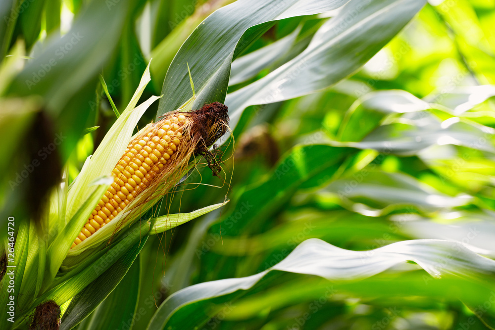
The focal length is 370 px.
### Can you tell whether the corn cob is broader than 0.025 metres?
yep

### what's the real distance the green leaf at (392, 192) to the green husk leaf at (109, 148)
0.521 metres

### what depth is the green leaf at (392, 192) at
0.669 metres

